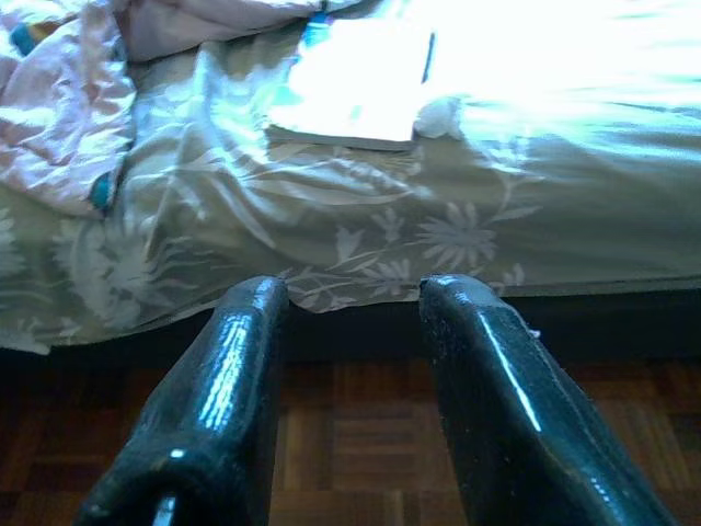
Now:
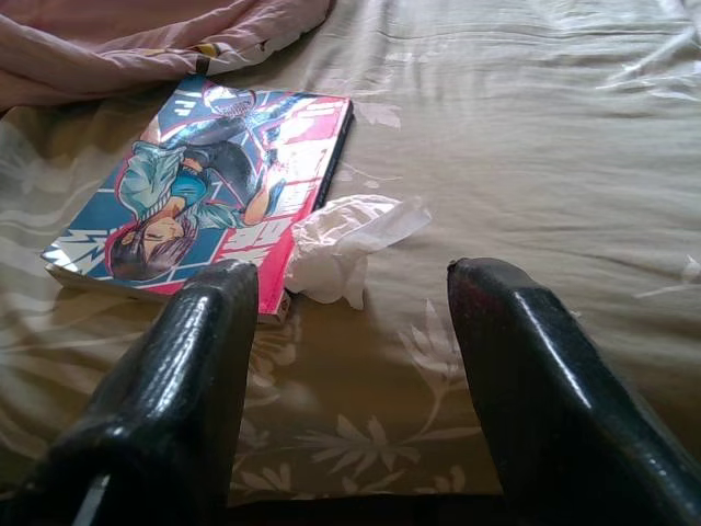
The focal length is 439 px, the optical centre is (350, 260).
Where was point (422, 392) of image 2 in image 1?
[499, 186]
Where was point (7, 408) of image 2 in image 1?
[249, 210]
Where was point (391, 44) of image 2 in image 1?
out of view
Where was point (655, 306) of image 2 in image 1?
[648, 127]
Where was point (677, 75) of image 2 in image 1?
out of view
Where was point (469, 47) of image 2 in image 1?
out of view
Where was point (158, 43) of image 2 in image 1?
out of view
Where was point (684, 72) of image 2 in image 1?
out of view
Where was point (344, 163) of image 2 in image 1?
[433, 62]
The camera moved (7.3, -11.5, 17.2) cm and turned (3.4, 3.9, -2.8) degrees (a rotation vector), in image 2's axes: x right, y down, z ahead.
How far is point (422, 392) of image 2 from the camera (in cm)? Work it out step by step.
Same point in image 1: (499, 186)
Lens distortion: small
Corrected for the turn = (499, 186) rotated by (-3.4, -3.9, 2.8) degrees = (468, 220)
Shift in y = 220 − 392 = -172 px
Pixels from centre = 220 − 260 = -40 px
Depth = (focal length × move down − pixels from centre × move ahead) / shift = (439 × (-11.5) − (-40) × 17.2) / (-172) = (-5048.5 − (-688)) / (-172) = -4360.5 / (-172) = 25.4 cm
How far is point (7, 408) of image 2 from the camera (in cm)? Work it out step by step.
Same point in image 1: (249, 210)
Lens distortion: small
Corrected for the turn = (249, 210) rotated by (-3.4, -3.9, 2.8) degrees = (220, 230)
Shift in x = 220 − 7 = 213 px
Pixels from centre = 220 − 350 = -130 px
Depth = (focal length × move right − pixels from centre × move ahead) / shift = (439 × 7.3 − (-130) × 17.2) / 213 = (3204.7 − (-2236)) / 213 = 5440.7 / 213 = 25.5 cm
